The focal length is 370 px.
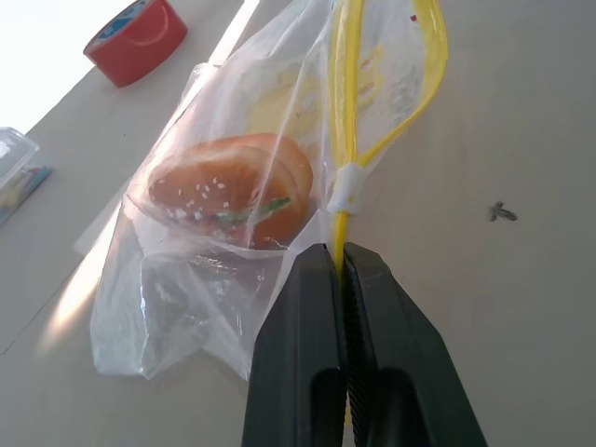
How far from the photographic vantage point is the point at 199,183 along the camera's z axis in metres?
0.162

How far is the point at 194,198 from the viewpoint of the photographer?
163 millimetres

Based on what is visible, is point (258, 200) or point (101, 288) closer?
point (258, 200)

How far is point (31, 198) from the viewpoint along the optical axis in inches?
15.36

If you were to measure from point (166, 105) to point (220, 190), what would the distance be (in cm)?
23.5

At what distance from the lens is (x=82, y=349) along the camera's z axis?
18.5 centimetres

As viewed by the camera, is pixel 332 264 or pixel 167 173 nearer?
pixel 332 264

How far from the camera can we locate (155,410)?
0.454 ft

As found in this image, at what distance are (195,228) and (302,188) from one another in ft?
0.166

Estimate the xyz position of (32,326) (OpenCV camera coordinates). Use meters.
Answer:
(-0.166, 0.063, 0.228)

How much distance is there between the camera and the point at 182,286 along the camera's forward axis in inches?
6.59

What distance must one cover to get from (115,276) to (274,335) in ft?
0.555

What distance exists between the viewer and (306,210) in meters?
0.155

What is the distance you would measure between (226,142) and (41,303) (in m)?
0.179

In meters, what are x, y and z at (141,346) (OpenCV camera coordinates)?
(-0.070, 0.054, 0.162)

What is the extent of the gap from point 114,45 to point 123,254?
0.301m

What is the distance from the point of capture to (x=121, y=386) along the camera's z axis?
0.511ft

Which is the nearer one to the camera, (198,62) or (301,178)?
(301,178)

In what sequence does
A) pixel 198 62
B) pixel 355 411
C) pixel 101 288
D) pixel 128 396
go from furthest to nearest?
pixel 198 62 > pixel 101 288 > pixel 128 396 > pixel 355 411

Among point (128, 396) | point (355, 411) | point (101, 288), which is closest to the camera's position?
point (355, 411)

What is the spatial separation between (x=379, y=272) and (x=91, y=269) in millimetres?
215

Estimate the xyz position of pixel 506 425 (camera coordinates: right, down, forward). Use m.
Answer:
(0.047, 0.046, 0.084)

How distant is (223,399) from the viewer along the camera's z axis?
126 mm
